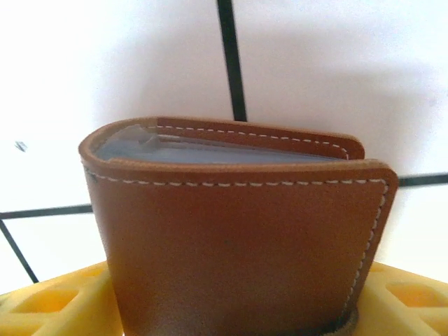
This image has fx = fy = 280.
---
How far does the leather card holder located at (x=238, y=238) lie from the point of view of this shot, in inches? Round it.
Approx. 2 inches

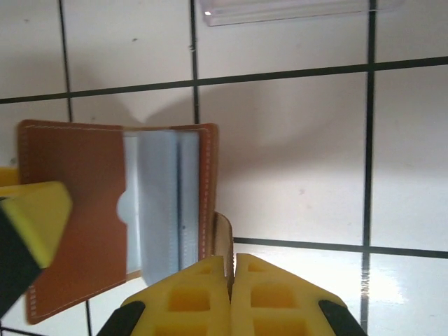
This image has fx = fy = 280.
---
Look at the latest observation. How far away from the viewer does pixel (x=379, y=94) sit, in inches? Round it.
Approx. 6 inches

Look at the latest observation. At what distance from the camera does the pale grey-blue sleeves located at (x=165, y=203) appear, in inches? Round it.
Approx. 7 inches

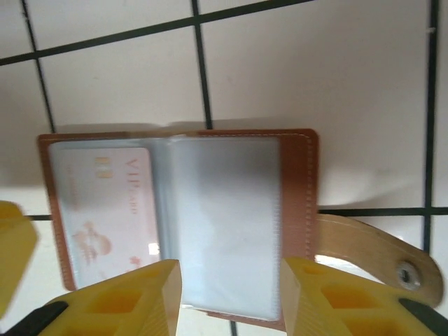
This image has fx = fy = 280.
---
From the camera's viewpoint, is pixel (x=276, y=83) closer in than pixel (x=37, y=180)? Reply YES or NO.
YES

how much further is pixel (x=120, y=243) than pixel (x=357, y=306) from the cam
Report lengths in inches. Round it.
Approx. 3 inches

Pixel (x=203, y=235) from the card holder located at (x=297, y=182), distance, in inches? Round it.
Approx. 2 inches

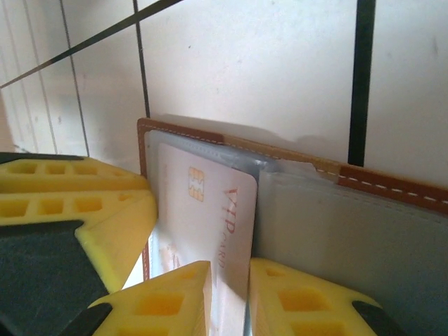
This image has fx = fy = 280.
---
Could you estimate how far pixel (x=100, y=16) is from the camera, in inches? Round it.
Approx. 6 inches

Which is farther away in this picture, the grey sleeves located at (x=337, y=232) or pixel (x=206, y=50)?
Pixel (x=206, y=50)

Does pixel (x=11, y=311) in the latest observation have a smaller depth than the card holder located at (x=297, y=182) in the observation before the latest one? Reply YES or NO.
YES

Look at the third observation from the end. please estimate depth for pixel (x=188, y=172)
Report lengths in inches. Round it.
Approx. 6 inches

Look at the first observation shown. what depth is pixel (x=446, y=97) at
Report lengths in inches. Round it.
Approx. 3 inches

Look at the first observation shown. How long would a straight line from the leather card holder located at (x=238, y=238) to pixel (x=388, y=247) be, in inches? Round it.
Approx. 3 inches

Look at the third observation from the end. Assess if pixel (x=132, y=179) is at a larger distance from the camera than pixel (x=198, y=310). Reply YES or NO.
YES

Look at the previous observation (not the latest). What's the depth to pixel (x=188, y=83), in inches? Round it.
Approx. 6 inches

